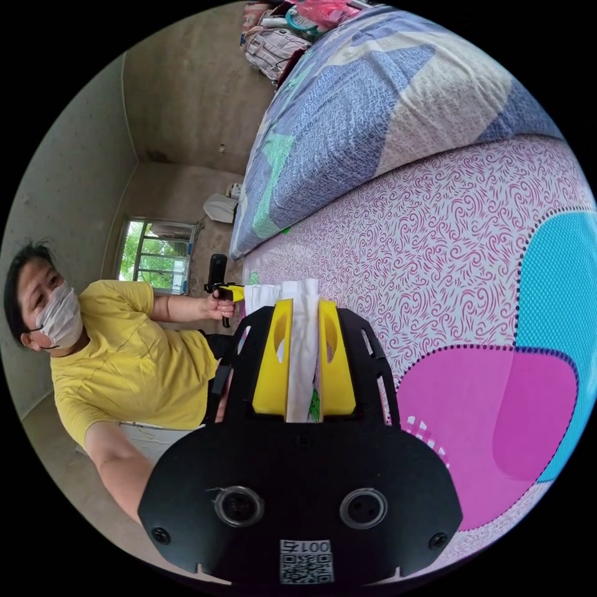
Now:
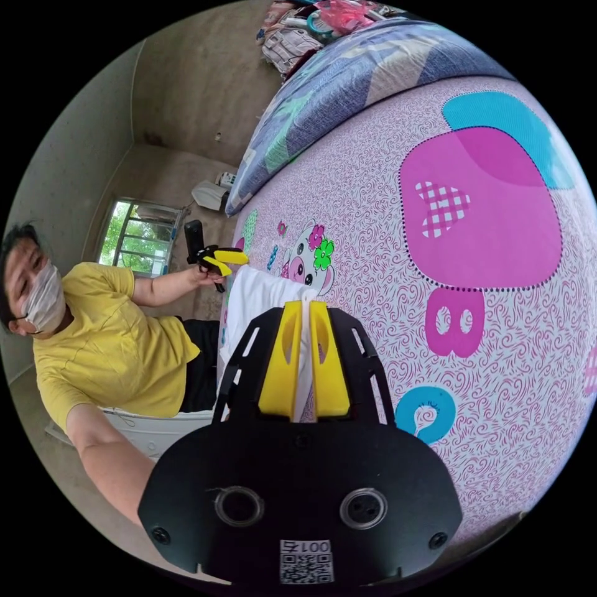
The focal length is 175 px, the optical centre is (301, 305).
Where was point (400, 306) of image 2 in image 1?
moved
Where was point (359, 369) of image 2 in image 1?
on the gripper
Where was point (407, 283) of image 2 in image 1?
moved
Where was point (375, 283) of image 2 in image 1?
moved
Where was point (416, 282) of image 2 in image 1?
moved
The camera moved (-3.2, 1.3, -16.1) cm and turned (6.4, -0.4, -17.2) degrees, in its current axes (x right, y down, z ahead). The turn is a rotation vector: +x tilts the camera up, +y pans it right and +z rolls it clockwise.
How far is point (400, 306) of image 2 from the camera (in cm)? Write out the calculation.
In image 1: it moved, so can't triangulate
Depth by eye ≈ 12.1 cm
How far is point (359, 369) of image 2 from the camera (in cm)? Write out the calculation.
In image 1: it moves with the camera, so can't triangulate
Depth by eye ≈ 7.2 cm
